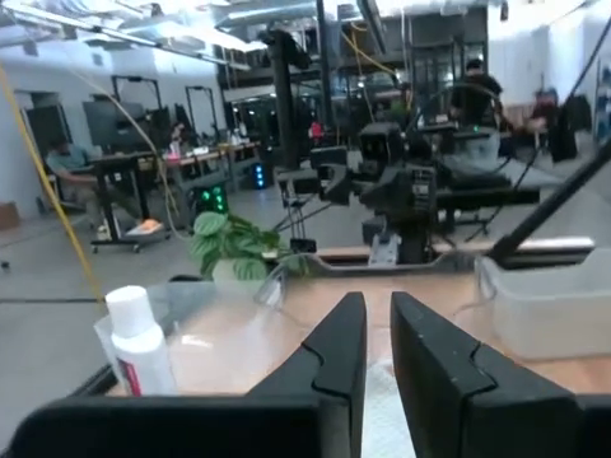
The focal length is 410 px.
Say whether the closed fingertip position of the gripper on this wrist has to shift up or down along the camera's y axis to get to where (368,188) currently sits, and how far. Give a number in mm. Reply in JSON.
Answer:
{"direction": "up", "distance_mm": 73}

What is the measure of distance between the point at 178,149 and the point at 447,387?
4894 millimetres

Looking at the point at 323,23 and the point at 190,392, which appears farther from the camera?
the point at 323,23

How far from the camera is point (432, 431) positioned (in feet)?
0.235

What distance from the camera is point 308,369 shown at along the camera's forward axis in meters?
0.065

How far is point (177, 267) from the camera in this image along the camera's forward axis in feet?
11.619

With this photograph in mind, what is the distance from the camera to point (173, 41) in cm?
481.1

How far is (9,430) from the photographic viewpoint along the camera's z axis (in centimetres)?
180.9

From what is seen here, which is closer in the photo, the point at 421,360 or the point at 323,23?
the point at 421,360

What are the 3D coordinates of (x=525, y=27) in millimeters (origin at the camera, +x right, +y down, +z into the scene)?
(1752, -1611, 3161)

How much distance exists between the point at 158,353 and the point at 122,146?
4.651 meters

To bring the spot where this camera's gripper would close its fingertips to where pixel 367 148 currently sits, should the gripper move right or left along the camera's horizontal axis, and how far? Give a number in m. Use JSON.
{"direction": "right", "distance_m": 0.072}

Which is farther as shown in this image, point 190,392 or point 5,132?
point 5,132

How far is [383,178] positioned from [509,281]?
0.227 metres

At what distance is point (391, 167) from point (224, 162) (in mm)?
4648

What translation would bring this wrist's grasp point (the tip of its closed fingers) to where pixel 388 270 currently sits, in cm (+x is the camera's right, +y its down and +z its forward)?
(13.4, 5.5, 63.2)

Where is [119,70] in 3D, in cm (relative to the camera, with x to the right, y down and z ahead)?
(-207.9, -177.4, 475.7)

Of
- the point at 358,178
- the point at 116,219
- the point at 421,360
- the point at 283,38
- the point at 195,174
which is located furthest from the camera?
the point at 195,174

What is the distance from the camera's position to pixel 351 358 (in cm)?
6.9

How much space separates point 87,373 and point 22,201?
3.739 meters

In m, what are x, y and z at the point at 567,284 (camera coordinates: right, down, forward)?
(0.366, 0.078, 0.549)

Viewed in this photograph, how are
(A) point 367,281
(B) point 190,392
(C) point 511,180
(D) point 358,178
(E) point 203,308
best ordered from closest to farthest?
(B) point 190,392 → (E) point 203,308 → (D) point 358,178 → (A) point 367,281 → (C) point 511,180

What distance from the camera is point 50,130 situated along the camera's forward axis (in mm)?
4549

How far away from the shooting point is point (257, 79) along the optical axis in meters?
5.021

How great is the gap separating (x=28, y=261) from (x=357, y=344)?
5.009 metres

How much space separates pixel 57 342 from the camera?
2555 millimetres

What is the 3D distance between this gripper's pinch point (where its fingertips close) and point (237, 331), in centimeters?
37.1
